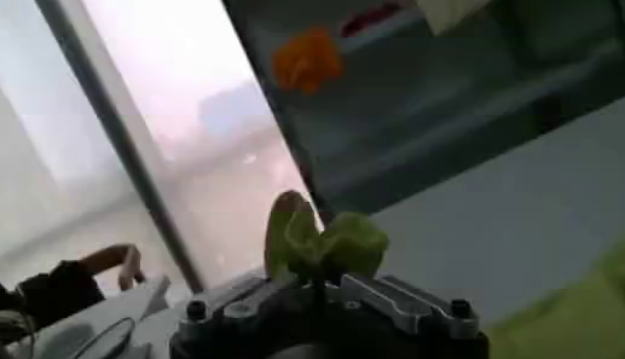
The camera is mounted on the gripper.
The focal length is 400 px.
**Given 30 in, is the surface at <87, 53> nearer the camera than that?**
no

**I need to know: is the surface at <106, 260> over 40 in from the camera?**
yes

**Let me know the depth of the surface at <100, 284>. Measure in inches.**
70.5 in, roughly.

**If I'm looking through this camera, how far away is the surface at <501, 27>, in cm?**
Somewhere near 152.3 cm.

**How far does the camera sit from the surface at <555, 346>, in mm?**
The depth is 281 mm.

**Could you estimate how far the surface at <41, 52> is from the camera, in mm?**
1628 mm, roughly.

